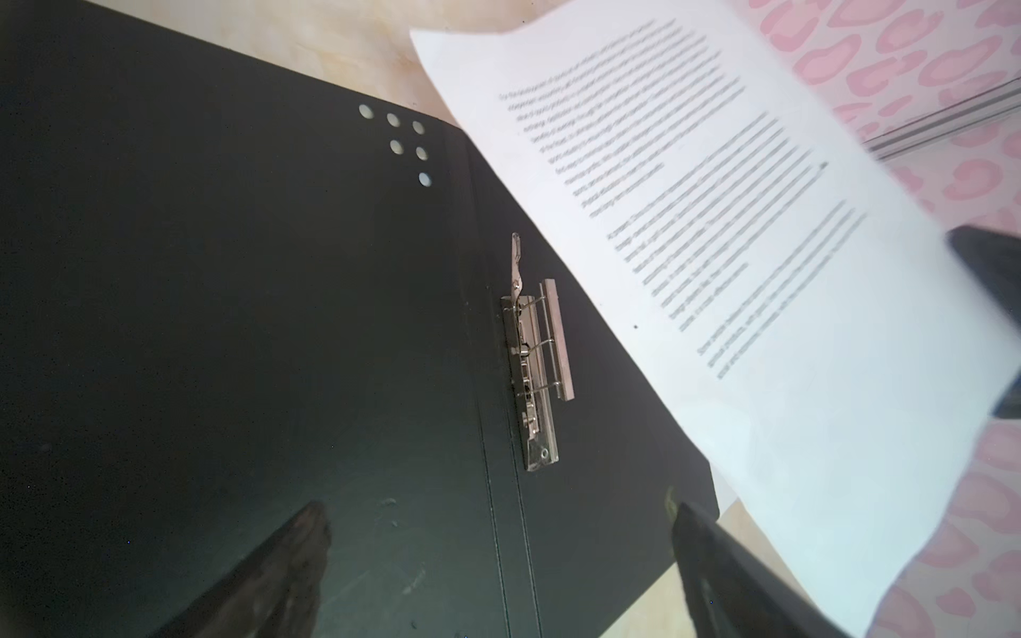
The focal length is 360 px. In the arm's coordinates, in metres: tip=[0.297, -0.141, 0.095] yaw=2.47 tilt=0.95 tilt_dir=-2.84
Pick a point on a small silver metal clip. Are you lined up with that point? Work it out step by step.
Small silver metal clip: pixel (526, 342)
Where the gripper would land if lowered vertically: (375, 485)
Offset right in the picture ≈ 0.080 m
Offset up in the picture ≈ 0.068 m
Picture right, in the arm's axes = (cos(yaw), sin(yaw)) = (cos(2.47), sin(2.47)) = (-0.783, 0.622)
Picture up, in the arm's axes = (-sin(yaw), cos(yaw)) = (-0.622, -0.783)
Move = offset right × picture right + offset up × picture up = 0.080 × (-0.783, 0.622) + 0.068 × (-0.622, -0.783) = (-0.105, -0.003) m
New position = tip + move = (0.297, -0.141) + (-0.105, -0.003) = (0.192, -0.144) m
Distance to move = √((-0.105)² + (-0.003)²) = 0.105 m
Lined up (within 0.02 m)? 0.105 ≥ 0.02, so no
